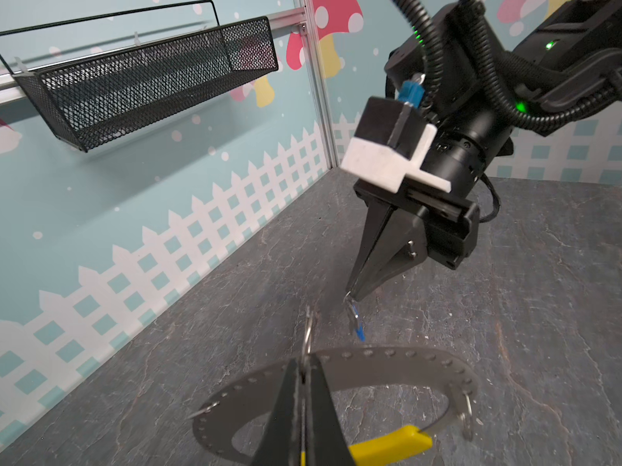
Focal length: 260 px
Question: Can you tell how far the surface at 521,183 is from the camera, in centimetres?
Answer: Roughly 59.7 cm.

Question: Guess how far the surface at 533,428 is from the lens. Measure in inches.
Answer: Roughly 11.1 in.

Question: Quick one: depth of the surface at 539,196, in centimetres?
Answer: Roughly 55.1 cm.

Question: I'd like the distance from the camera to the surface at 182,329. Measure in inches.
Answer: Roughly 19.5 in.

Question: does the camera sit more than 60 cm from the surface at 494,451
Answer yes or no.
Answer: No.

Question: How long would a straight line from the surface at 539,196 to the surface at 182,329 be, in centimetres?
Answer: Roughly 75.8 cm.

